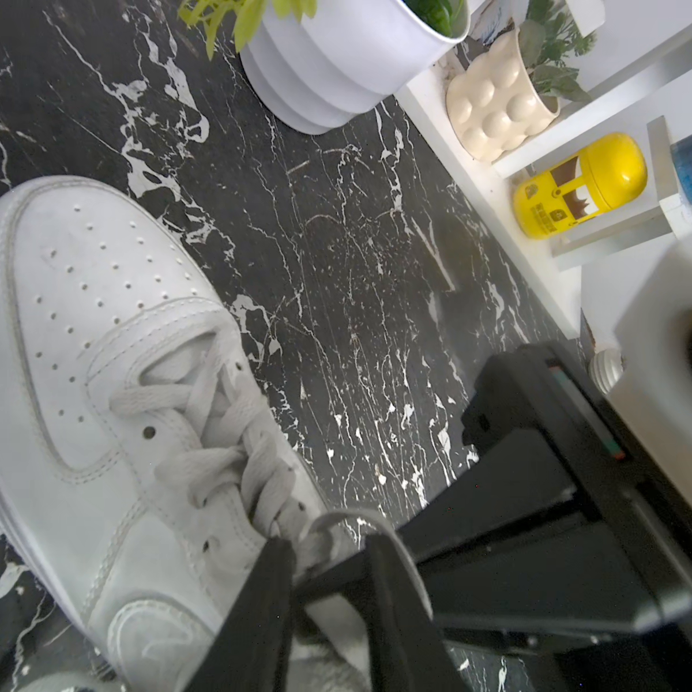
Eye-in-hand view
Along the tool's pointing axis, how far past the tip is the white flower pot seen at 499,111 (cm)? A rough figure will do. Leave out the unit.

38

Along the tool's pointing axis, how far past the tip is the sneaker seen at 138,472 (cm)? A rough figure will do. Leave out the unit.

3

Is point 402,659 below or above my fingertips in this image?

below

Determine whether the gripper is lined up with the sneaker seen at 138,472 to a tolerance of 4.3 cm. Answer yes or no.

no

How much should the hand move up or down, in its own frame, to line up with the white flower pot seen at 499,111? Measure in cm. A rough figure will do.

10 up

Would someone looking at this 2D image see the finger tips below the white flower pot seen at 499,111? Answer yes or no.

yes

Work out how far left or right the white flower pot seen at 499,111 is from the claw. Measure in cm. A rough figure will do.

17 to the right

